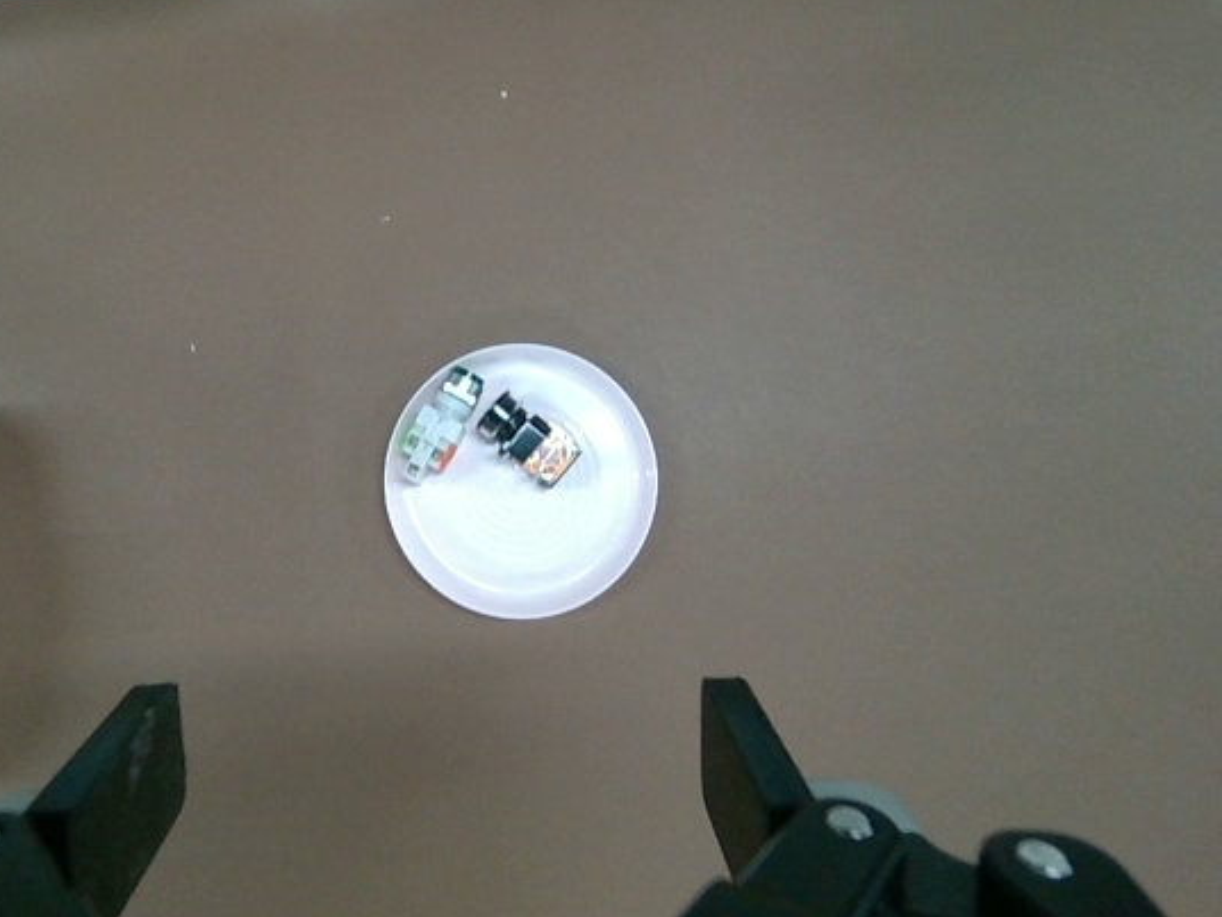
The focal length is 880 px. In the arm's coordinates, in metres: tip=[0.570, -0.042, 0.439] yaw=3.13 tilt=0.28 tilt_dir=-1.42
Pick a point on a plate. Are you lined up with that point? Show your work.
Plate: pixel (517, 556)
Going straight down, the gripper lands at: (509, 568)
Offset right in the picture ≈ 0.005 m
Offset up in the picture ≈ 0.008 m
Picture right, in the arm's axes = (cos(yaw), sin(yaw)) = (cos(3.13), sin(3.13)) = (-1.000, 0.012)
Picture up, in the arm's axes = (-sin(yaw), cos(yaw)) = (-0.012, -1.000)
Move = offset right * picture right + offset up * picture up = 0.005 * (-1.000, 0.012) + 0.008 * (-0.012, -1.000) = (-0.005, -0.008) m
New position = tip + move = (0.570, -0.042) + (-0.005, -0.008) = (0.565, -0.050) m
Length of the move = sqrt((-0.005)^2 + (-0.008)^2) = 0.009 m
Lined up (within 0.02 m)? 0.009 < 0.02, so yes
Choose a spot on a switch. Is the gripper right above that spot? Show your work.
Switch: pixel (535, 447)
Going straight down, the gripper lands at: (509, 568)
Offset right in the picture ≈ 0.019 m
Offset up in the picture ≈ 0.081 m
Picture right, in the arm's axes = (cos(yaw), sin(yaw)) = (cos(3.13), sin(3.13)) = (-1.000, 0.012)
Picture up, in the arm's axes = (-sin(yaw), cos(yaw)) = (-0.012, -1.000)
Move = offset right * picture right + offset up * picture up = 0.019 * (-1.000, 0.012) + 0.081 * (-0.012, -1.000) = (-0.020, -0.081) m
New position = tip + move = (0.570, -0.042) + (-0.020, -0.081) = (0.550, -0.123) m
Length of the move = sqrt((-0.020)^2 + (-0.081)^2) = 0.083 m
Lined up (within 0.02 m)? 0.083 >= 0.02, so no
